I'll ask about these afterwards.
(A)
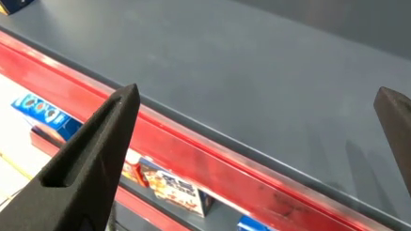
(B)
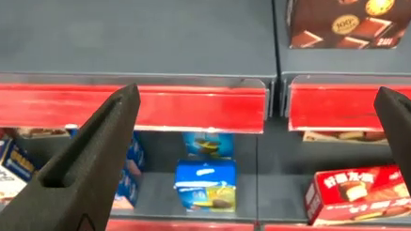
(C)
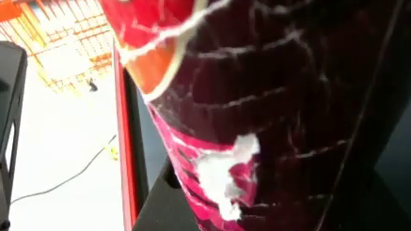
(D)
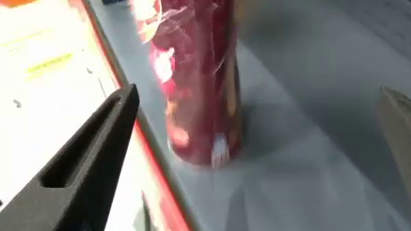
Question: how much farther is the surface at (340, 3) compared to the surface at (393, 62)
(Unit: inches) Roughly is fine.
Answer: 2 inches

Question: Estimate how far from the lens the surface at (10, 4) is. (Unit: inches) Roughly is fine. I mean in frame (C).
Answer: 27 inches

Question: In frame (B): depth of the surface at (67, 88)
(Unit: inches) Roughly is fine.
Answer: 10 inches

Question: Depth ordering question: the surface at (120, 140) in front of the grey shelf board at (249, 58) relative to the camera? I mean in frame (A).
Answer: Yes

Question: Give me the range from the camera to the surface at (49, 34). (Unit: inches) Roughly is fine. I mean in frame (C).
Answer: 30 inches

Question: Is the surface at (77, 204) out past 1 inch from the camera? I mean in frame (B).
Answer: Yes

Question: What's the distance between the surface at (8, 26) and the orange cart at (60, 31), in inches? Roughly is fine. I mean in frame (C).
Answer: 4 inches

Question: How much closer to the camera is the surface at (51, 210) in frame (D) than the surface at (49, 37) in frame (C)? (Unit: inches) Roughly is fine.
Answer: 27 inches

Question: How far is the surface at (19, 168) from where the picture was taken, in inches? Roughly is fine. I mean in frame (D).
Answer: 18 inches

